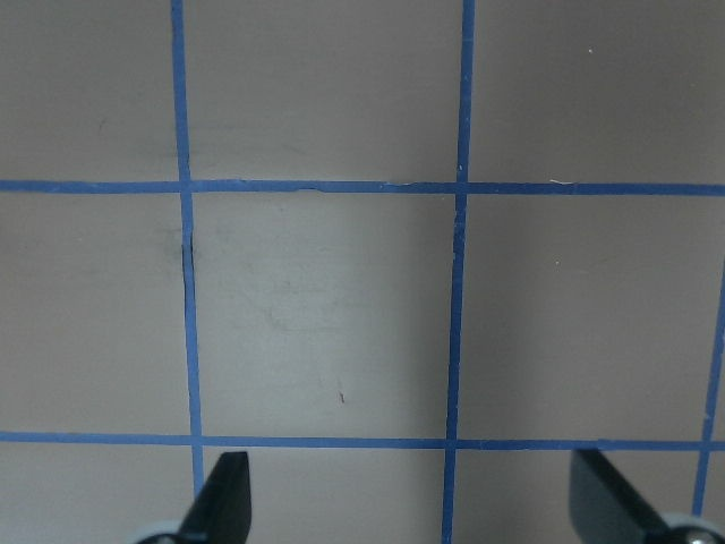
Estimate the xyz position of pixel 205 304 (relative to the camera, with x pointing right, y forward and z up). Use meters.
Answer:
(-0.147, 0.474, -0.030)

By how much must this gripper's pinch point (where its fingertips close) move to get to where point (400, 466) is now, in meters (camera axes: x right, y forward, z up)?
(0.019, 0.338, -0.128)

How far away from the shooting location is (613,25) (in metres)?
0.431

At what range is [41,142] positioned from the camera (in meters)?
0.452

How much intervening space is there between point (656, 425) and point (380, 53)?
420 millimetres

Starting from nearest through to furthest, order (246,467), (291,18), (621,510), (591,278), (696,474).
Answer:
(621,510) < (246,467) < (291,18) < (591,278) < (696,474)

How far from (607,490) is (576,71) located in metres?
0.401

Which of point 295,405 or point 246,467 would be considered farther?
point 295,405

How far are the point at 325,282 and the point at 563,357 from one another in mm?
228

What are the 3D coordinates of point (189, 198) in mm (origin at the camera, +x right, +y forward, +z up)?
(-156, 458, 63)

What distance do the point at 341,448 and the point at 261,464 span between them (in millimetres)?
79

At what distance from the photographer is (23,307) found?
476 mm

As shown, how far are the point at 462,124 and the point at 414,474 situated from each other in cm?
32.6

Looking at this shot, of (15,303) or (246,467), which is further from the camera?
(15,303)

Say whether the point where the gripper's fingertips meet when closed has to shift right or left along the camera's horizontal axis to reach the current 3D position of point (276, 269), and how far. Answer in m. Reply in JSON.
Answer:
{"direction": "left", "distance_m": 0.093}

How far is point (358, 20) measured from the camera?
433mm

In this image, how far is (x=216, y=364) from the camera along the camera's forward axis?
0.484 meters

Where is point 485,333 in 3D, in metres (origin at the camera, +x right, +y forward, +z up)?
(0.107, 0.476, -0.057)

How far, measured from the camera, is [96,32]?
0.436 meters

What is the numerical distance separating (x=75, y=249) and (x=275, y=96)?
0.739ft

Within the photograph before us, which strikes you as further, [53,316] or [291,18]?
[53,316]

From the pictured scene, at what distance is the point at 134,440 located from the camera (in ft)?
1.630

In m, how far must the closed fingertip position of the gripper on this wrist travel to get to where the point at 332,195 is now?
0.324

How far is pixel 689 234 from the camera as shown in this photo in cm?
45.9

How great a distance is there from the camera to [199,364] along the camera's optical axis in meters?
0.484

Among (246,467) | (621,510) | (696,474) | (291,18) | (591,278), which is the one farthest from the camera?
(696,474)

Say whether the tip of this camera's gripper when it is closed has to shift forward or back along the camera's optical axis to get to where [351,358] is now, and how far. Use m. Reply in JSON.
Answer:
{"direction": "forward", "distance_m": 0.321}
